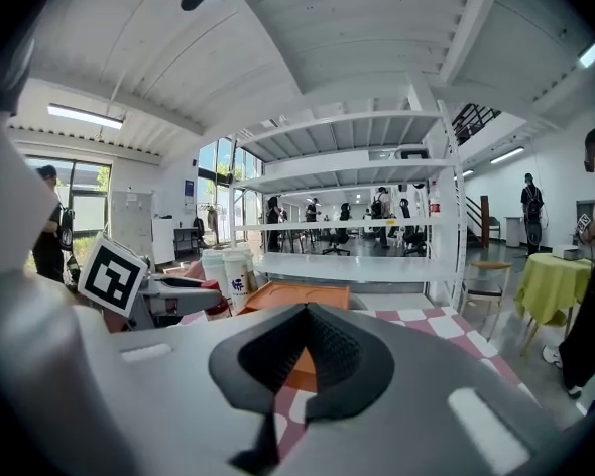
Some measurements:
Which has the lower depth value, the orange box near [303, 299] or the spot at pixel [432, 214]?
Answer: orange box near [303, 299]
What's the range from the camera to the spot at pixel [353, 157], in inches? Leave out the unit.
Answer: 191.7
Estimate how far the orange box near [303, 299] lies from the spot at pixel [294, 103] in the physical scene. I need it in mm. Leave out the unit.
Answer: 2293
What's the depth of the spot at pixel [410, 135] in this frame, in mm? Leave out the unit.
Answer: 1054
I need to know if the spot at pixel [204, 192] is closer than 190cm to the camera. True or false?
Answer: False
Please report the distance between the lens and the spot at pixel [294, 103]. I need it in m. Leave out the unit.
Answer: 1.601
